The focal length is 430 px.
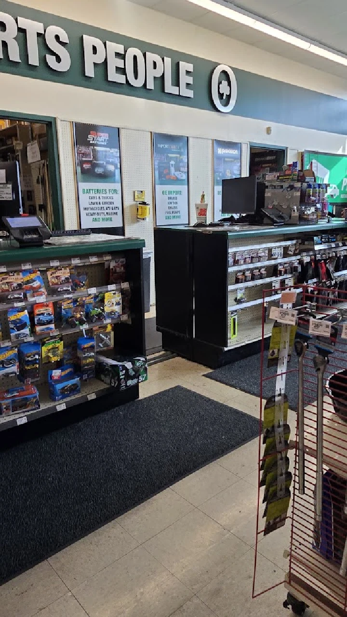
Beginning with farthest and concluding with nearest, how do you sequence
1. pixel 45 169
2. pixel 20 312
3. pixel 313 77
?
pixel 313 77
pixel 45 169
pixel 20 312

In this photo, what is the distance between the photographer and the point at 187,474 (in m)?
2.44

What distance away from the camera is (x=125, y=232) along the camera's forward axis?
5.65 meters

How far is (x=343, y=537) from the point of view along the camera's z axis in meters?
1.45

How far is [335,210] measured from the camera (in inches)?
232

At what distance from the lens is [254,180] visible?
162 inches

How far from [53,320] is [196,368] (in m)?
1.67

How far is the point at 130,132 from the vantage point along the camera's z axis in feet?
18.0

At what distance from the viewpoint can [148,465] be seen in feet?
8.25

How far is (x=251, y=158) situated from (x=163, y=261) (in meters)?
5.29

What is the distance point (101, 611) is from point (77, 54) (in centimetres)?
524

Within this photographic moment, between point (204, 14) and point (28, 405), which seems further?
point (204, 14)

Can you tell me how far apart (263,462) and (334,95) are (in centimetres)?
951

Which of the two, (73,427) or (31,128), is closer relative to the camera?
(73,427)

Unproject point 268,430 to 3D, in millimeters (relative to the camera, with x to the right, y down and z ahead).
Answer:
(310, 400, 1395)

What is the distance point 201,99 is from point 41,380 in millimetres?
5003

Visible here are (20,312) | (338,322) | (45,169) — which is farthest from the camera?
(45,169)

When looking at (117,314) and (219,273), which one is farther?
(219,273)

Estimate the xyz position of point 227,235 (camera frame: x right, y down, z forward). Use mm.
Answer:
(447, -603, 3545)

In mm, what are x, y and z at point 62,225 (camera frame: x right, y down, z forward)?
(-1312, -986, 5055)

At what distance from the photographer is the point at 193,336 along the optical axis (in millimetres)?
4117

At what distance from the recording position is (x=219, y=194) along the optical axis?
678cm

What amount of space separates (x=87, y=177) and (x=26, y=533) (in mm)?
4120
